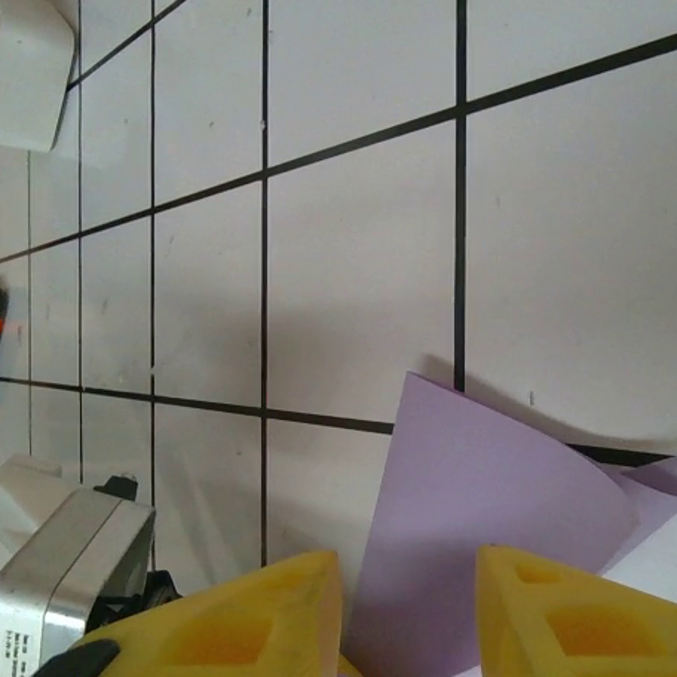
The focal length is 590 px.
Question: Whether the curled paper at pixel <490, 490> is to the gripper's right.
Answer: Yes

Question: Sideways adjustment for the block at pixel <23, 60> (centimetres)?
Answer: Left 23.3 centimetres

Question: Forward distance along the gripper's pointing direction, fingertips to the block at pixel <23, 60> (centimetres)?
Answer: Approx. 33.7 centimetres

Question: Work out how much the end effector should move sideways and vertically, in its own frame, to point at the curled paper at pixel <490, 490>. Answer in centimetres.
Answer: Right 2.6 centimetres; down 3.7 centimetres

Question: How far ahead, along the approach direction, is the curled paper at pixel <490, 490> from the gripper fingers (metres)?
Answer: Approx. 0.068 metres

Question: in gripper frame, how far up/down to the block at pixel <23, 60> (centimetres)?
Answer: Up 8.0 centimetres

